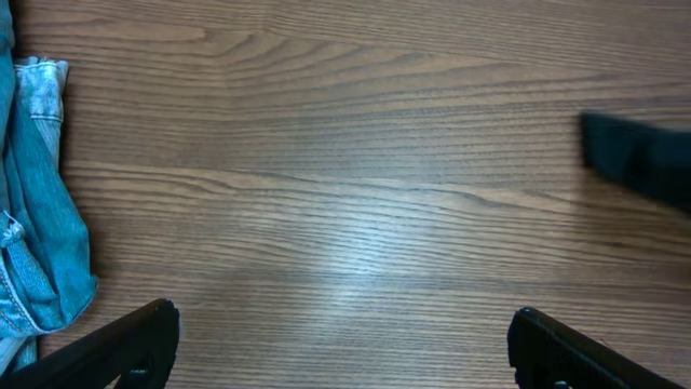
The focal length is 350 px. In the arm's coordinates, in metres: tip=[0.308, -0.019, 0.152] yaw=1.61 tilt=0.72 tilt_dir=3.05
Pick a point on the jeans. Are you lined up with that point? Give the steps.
Jeans: at (32, 216)
Where the gripper would land if lowered straight down: (318, 298)
Gap right in the picture ~ -0.174 m
Gap up in the picture ~ 0.048 m
Picture right, in the arm's axes = (cos(yaw), sin(yaw)) = (cos(1.61), sin(1.61)) = (-0.039, 0.999)
Picture up, in the arm's axes = (-sin(yaw), cos(yaw)) = (-0.999, -0.039)
Move = gap right * picture right + gap up * picture up = -0.174 * (-0.039, 0.999) + 0.048 * (-0.999, -0.039) = (-0.041, -0.176) m
Target = tip + move = (0.308, -0.019) + (-0.041, -0.176) = (0.267, -0.195) m
Length of the move = sqrt((-0.041)**2 + (-0.176)**2) = 0.181 m
Lined up (within 0.02 m)? 0.181 >= 0.02, so no
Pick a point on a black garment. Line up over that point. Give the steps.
Black garment: at (637, 162)
Where the gripper would land if lowered straight down: (318, 298)
Gap right in the picture ~ 0.257 m
Gap up in the picture ~ 0.107 m
Picture right, in the arm's axes = (cos(yaw), sin(yaw)) = (cos(1.61), sin(1.61)) = (-0.039, 0.999)
Picture up, in the arm's axes = (-sin(yaw), cos(yaw)) = (-0.999, -0.039)
Move = gap right * picture right + gap up * picture up = 0.257 * (-0.039, 0.999) + 0.107 * (-0.999, -0.039) = (-0.117, 0.253) m
Target = tip + move = (0.308, -0.019) + (-0.117, 0.253) = (0.191, 0.234) m
Length of the move = sqrt((-0.117)**2 + 0.253**2) = 0.279 m
Lined up before moving (within 0.02 m)? 0.279 >= 0.02, so no
